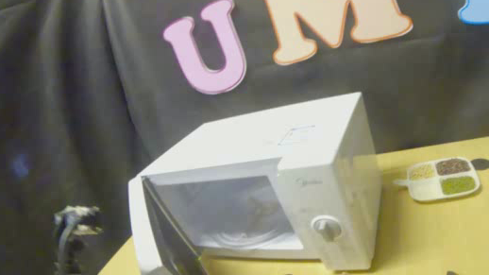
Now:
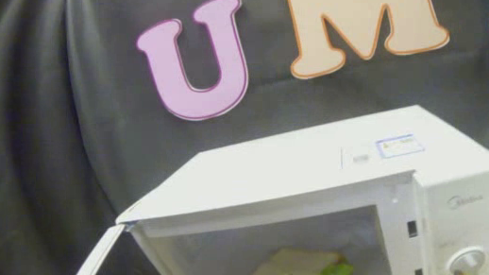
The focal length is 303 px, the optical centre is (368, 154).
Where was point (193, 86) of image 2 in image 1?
[207, 68]
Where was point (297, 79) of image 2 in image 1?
[280, 65]
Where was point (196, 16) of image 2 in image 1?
[203, 15]
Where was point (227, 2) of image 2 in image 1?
[223, 4]
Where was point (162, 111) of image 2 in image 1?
[188, 87]
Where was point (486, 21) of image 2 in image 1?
[454, 7]
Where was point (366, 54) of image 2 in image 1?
[334, 43]
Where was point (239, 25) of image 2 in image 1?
[234, 21]
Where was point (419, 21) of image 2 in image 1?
[382, 11]
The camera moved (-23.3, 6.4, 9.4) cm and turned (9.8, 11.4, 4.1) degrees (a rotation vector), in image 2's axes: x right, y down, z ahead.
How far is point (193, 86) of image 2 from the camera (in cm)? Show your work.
Same point in image 1: (207, 68)
Lens distortion: too large to triangulate
Depth by eye ≈ 60.3 cm
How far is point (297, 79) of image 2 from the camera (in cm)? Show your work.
Same point in image 1: (280, 65)
Lens distortion: too large to triangulate
Depth by eye ≈ 62.8 cm
